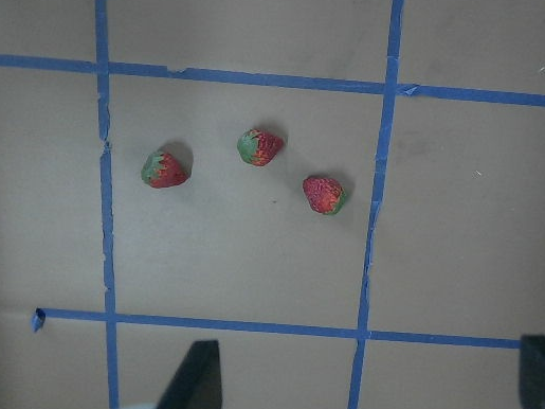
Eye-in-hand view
The approach-axis offset between the TCP and the strawberry at 326,196 is 256 mm.
Laterally, the strawberry at 326,196 lies away from the gripper tips by 17 mm to the left.
In the tool frame, the up-or-down offset from the tool line to the strawberry at 326,196 is 11 mm up.
